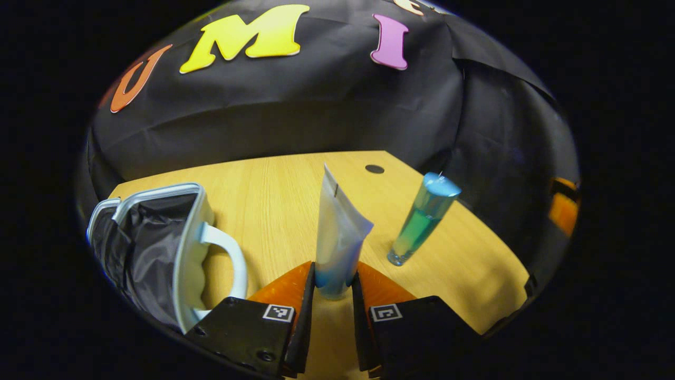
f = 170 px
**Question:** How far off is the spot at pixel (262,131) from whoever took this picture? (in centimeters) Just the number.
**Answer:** 41.1

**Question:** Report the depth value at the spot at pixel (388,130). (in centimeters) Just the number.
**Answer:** 53.6

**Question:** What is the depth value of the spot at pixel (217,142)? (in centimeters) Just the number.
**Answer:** 37.4

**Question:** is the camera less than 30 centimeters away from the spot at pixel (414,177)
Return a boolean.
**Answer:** false

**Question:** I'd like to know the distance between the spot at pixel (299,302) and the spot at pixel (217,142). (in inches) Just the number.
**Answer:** 19.5

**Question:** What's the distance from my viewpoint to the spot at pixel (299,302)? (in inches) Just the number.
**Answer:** 2.9

